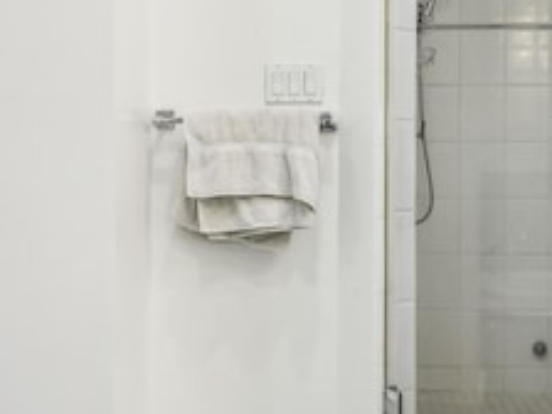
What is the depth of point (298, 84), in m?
1.94
